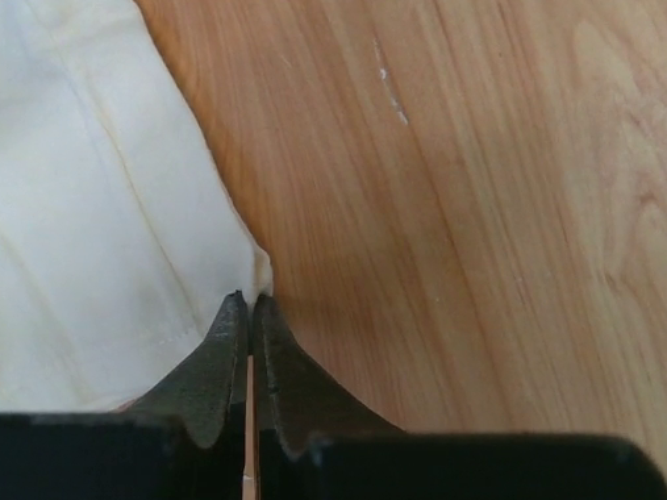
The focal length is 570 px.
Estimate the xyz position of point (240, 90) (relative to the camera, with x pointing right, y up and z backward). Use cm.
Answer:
(-2.2, 3.8, -13.2)

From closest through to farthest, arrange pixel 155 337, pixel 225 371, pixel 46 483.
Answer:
pixel 46 483 → pixel 225 371 → pixel 155 337

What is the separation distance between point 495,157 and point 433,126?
0.046 ft

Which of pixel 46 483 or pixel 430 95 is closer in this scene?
pixel 46 483

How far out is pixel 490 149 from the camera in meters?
0.121

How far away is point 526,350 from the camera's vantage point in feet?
0.444

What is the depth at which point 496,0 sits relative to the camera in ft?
0.364

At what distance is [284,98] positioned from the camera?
0.130 m

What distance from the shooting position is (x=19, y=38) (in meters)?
0.140

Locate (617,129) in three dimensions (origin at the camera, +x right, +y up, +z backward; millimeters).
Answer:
(53, 23, -113)

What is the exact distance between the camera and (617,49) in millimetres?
109

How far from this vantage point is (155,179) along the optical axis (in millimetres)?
146

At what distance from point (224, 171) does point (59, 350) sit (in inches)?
3.56

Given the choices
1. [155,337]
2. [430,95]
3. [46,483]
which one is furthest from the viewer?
[155,337]

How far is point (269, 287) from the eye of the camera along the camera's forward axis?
0.148 m

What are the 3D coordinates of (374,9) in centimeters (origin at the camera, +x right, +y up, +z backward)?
(0.8, 4.9, -11.7)

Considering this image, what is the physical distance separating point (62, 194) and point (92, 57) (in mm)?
42

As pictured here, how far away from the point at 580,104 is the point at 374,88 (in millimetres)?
40

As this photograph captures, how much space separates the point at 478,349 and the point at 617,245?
0.038 m

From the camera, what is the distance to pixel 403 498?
0.033 metres

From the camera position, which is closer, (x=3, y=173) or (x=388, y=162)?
(x=388, y=162)

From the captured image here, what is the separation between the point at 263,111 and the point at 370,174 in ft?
0.095
